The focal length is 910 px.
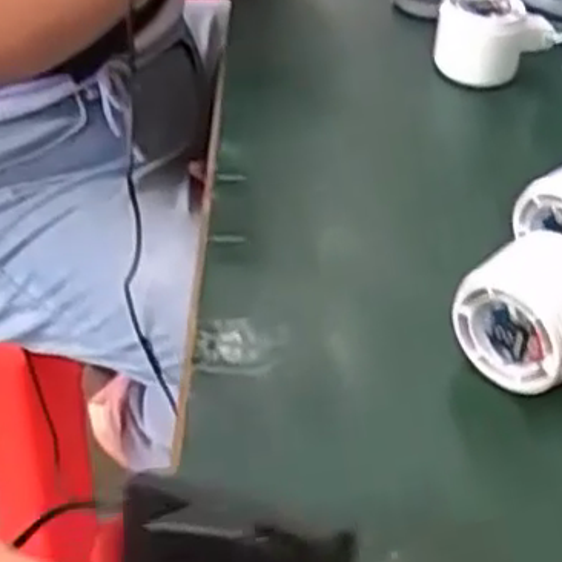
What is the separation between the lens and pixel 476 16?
0.586 m

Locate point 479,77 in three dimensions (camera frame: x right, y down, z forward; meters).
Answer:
(0.136, -0.140, 0.608)

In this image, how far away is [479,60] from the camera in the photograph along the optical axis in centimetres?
59.2

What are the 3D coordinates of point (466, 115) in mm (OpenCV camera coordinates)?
(124, -111, 598)

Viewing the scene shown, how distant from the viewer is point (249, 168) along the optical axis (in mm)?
538

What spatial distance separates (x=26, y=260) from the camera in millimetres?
727

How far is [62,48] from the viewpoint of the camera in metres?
0.563

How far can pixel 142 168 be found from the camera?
2.519ft

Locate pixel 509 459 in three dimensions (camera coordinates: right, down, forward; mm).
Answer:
(108, 84, 430)

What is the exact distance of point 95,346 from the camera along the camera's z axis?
0.736m

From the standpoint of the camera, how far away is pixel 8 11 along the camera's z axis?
0.527 metres

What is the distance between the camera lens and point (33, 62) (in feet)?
1.845
